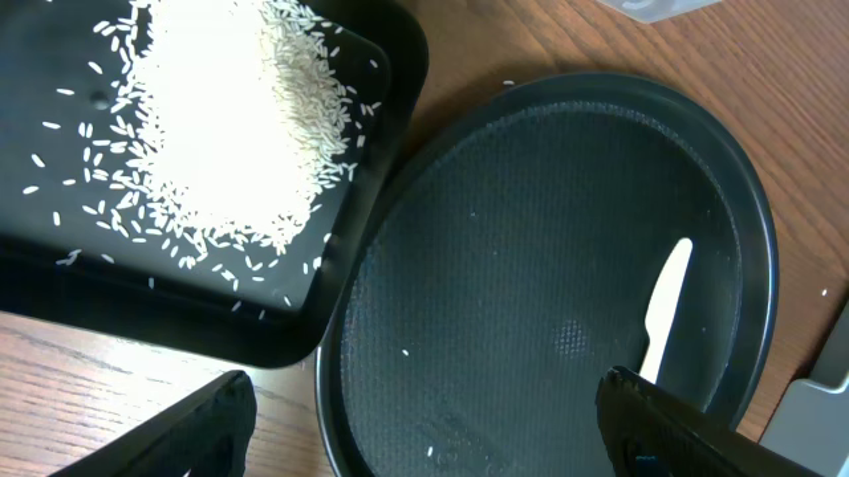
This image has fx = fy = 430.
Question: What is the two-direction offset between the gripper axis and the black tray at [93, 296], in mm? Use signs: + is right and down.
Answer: -163, 45

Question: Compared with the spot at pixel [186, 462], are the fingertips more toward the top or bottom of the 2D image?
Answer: top

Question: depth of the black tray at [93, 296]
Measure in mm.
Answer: 208

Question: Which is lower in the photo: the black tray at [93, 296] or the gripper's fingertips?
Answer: the gripper's fingertips

